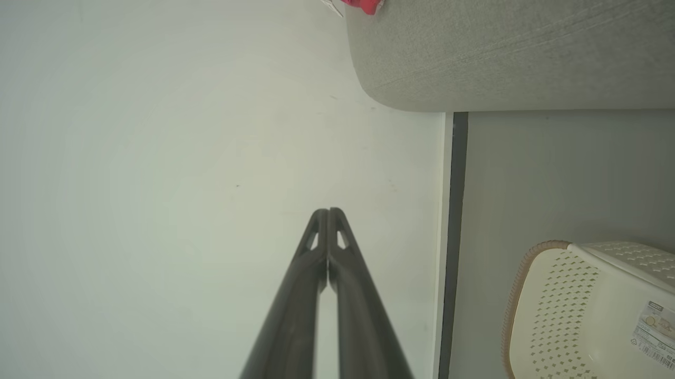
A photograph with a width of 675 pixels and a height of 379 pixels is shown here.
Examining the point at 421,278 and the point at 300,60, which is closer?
the point at 300,60

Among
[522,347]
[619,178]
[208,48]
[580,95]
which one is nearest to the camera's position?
[580,95]

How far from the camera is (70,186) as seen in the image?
0.514 meters

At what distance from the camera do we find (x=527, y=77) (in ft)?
0.571

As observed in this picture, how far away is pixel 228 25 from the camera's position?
0.496m

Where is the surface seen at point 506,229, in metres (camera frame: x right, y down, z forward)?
(0.362, 0.084, 0.562)

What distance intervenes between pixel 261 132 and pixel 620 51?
1.782 ft

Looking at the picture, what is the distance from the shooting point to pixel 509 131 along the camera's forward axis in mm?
522

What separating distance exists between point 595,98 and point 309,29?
1.671ft

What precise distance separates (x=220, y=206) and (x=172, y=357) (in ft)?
1.464

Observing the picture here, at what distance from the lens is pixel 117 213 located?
54.7cm

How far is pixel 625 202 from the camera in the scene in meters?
0.343

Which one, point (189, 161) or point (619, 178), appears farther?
point (189, 161)

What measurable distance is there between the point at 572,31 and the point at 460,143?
55.4cm

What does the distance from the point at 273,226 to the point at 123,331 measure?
1.521 feet

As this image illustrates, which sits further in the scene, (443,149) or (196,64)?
(443,149)

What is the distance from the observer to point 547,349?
41.4cm

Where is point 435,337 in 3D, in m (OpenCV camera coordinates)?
(0.297, 0.462, 0.807)

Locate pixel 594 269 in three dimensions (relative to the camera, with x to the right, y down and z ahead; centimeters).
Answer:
(38.4, 11.9, 38.0)

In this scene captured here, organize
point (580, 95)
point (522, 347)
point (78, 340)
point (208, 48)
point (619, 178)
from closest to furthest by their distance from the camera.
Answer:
point (580, 95) → point (619, 178) → point (522, 347) → point (208, 48) → point (78, 340)

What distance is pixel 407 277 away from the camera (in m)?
0.731

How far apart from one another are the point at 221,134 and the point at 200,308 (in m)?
0.440

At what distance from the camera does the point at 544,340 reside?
41.3 centimetres
